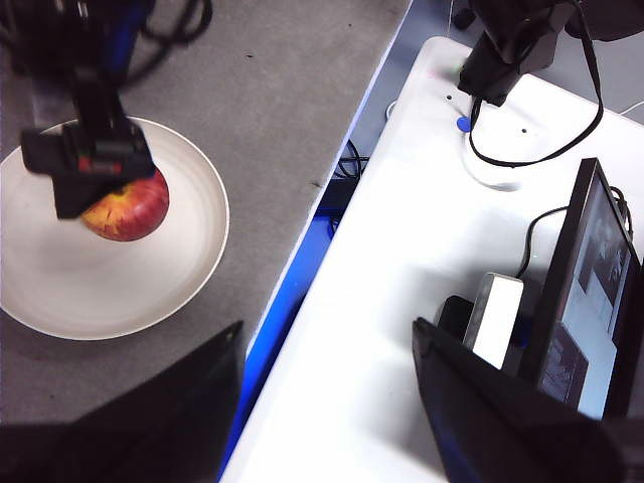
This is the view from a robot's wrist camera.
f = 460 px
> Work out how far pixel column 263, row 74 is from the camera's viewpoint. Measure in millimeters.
485 mm.
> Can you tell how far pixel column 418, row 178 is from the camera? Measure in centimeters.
46.9 cm.
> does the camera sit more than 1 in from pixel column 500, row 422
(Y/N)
Y.
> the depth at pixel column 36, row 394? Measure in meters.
0.353 m.
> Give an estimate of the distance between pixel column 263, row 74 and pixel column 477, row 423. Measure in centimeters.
46.0 cm.
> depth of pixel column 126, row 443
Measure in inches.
2.7 in.
